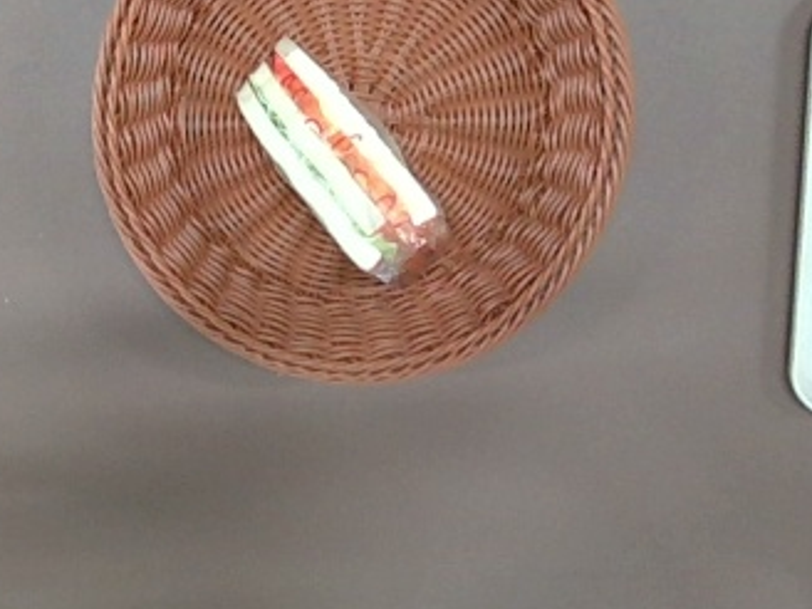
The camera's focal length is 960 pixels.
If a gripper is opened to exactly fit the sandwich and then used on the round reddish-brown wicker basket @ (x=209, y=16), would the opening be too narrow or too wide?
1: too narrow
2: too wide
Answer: 1
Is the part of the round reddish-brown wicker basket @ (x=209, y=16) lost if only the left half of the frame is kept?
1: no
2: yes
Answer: 1
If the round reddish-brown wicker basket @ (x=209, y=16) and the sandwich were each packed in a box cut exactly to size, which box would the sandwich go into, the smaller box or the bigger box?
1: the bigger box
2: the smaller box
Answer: 2
